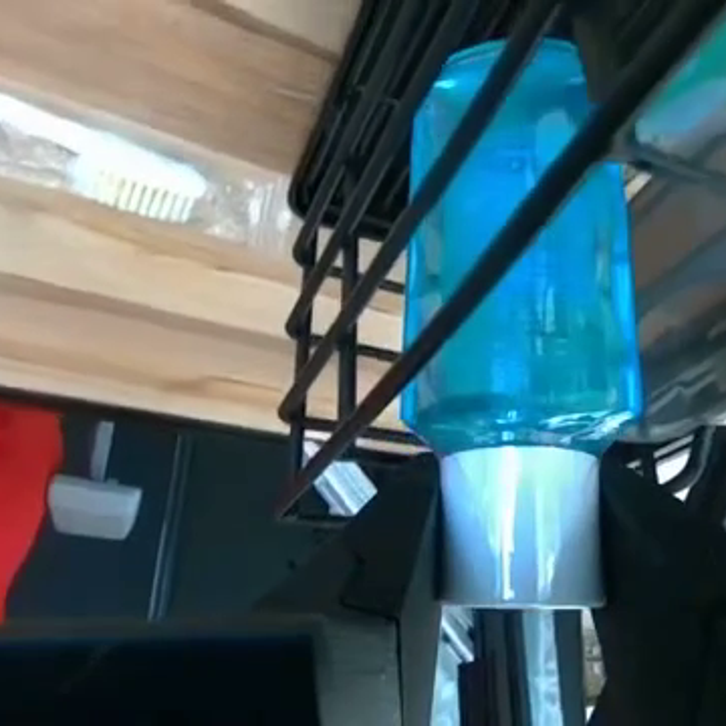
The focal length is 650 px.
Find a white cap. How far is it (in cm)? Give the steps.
Location: (519, 491)
Edges: (521, 446), (523, 607)
Span in pixels = √((523 − 521)² + (607 − 446)²) = 161 px
Actual span ≈ 2.0 cm
Distance = focal length × actual span / span in pixels = 650 × 2.0 / 161 = 8.1 cm
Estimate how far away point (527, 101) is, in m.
0.096
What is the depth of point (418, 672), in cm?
7.0
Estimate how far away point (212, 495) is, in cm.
173.7
